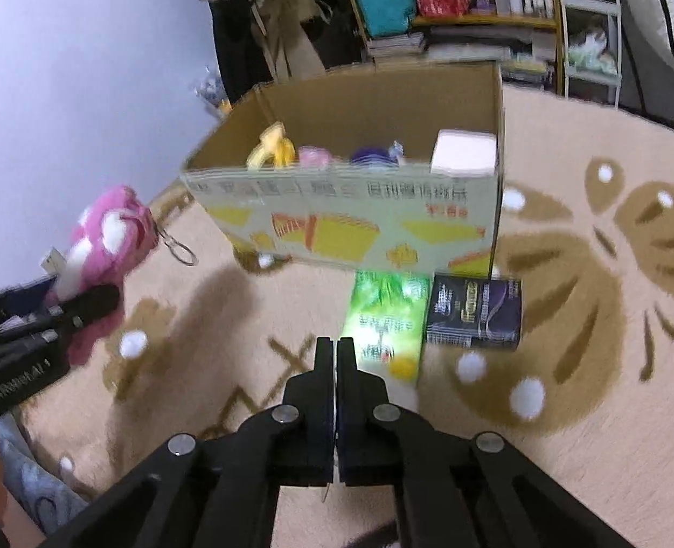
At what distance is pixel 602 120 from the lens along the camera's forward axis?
305 mm

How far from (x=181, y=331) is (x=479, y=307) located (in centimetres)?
26.0

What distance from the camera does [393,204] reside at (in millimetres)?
189

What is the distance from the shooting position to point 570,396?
16.4 cm

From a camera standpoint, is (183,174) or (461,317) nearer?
(461,317)

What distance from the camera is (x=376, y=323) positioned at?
0.210 meters

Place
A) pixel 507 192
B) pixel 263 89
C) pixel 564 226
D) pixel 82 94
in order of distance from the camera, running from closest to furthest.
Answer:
pixel 564 226 < pixel 507 192 < pixel 263 89 < pixel 82 94

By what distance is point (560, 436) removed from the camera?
0.153 metres

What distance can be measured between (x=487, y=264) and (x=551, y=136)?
23.9cm

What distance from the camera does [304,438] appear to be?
76 mm

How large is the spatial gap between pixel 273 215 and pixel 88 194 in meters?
1.119

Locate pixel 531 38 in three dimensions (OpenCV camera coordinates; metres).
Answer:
(0.634, -0.750, 0.732)

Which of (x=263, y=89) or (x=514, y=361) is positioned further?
(x=263, y=89)

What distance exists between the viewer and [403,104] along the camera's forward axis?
272 mm

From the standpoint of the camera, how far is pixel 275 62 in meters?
1.020

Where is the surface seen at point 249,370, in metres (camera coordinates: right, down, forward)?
(-0.069, 0.076, 0.248)

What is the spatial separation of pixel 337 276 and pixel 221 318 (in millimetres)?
113
